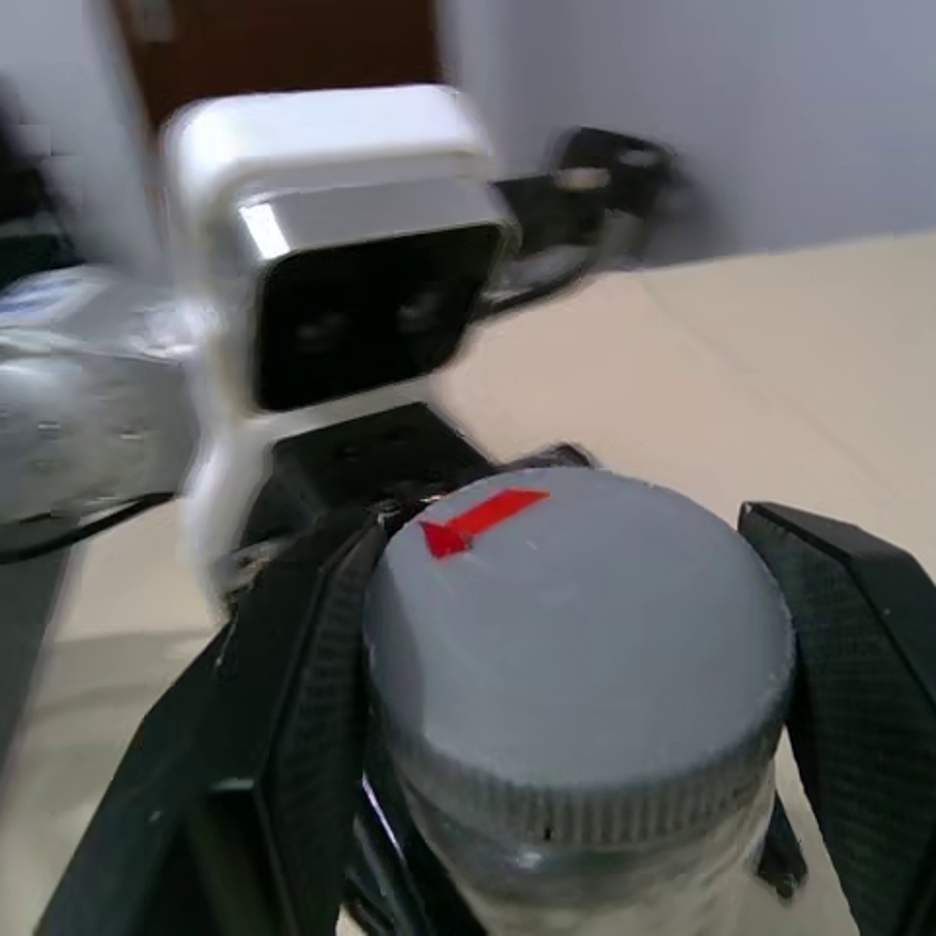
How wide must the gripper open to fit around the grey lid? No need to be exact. Approx. 43 millimeters
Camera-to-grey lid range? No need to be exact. Approx. 76 millimeters
